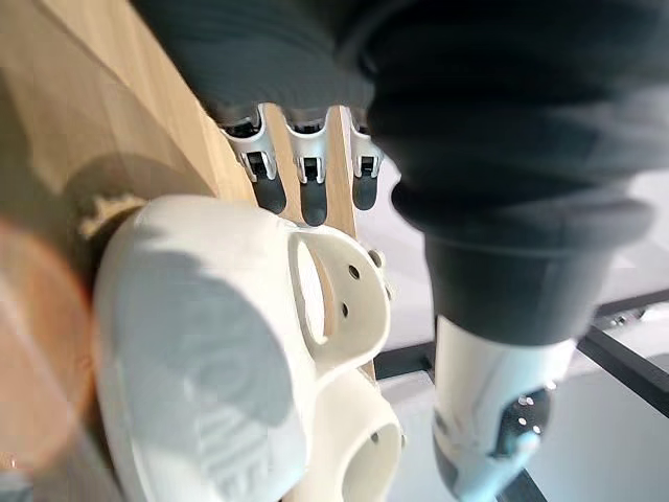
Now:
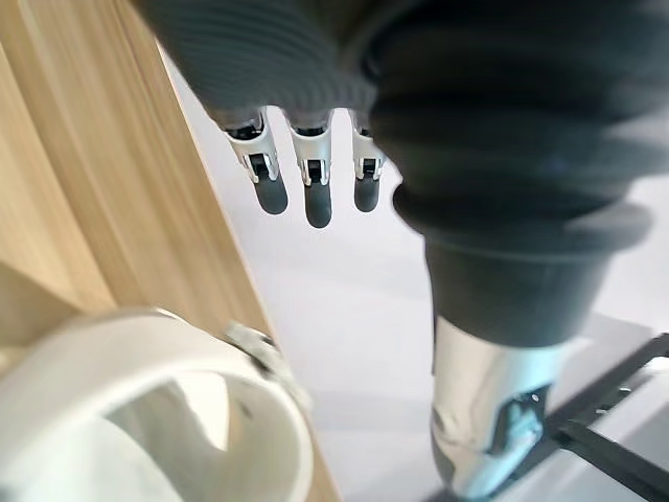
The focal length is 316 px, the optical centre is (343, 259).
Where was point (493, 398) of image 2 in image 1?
on the gripper
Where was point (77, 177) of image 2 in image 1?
out of view
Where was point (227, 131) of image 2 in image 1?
on the gripper
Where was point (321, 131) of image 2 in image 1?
on the gripper
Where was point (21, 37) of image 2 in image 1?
out of view
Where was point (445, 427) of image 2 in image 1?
on the gripper
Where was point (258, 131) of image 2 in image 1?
on the gripper
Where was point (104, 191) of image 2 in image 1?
out of view
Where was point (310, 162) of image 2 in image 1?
on the gripper
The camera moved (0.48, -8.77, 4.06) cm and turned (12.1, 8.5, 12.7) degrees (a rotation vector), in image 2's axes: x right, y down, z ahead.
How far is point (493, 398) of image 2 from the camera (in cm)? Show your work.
Match in image 1: it moves with the camera, so can't triangulate
Estimated depth ≈ 7.4 cm
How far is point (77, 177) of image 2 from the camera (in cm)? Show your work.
Match in image 1: out of view, so can't triangulate
Estimated depth ≈ 15.8 cm
